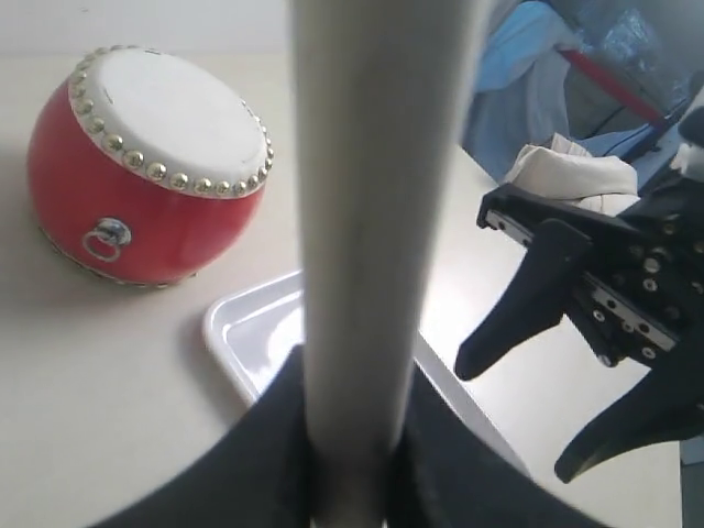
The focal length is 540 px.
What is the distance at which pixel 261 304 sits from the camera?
1.332 ft

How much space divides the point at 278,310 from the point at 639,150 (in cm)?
174.8

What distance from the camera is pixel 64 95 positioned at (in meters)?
0.303

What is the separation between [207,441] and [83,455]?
6.7 centimetres

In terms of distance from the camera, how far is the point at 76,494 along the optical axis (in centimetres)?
26.2

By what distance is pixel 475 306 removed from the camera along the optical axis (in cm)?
59.4

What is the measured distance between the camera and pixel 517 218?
27.2cm

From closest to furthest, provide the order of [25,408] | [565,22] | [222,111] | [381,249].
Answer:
[381,249], [25,408], [222,111], [565,22]

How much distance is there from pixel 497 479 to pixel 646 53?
8.234 ft

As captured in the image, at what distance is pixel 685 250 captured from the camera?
0.219 m

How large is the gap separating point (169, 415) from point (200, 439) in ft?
0.074

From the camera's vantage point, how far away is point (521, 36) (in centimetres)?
170.4

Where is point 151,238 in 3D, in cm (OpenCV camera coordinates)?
(-11.4, -0.1, 31.2)

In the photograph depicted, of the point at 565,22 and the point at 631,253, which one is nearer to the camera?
the point at 631,253

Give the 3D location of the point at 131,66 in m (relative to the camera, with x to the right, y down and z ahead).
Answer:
(-0.132, -0.104, 0.328)

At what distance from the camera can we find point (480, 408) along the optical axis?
0.470 meters

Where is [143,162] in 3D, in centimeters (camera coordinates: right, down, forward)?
(-11.1, -4.1, 29.1)

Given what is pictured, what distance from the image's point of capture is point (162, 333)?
0.345 m

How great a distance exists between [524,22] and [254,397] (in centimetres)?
166.9

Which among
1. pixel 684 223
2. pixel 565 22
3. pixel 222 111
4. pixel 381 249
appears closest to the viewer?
pixel 381 249

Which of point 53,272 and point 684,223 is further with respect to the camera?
point 53,272

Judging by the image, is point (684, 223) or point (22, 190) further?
point (22, 190)

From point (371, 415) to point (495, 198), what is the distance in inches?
8.94
